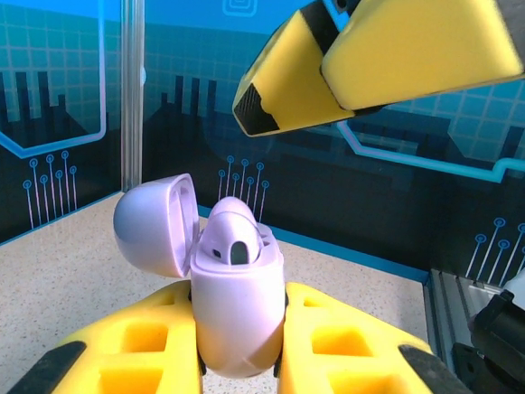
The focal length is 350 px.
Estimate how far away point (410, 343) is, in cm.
6.2
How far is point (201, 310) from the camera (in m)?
0.07
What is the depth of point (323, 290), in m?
0.59
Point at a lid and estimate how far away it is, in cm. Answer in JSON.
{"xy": [156, 218], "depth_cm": 7.3}
